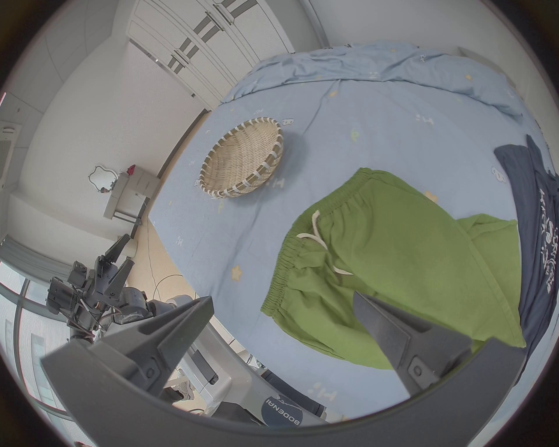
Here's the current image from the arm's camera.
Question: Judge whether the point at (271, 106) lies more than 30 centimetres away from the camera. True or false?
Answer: true

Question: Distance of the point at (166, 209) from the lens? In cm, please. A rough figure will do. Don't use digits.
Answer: sixty-seven centimetres

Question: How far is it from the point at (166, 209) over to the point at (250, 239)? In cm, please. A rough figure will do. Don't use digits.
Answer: sixty-one centimetres

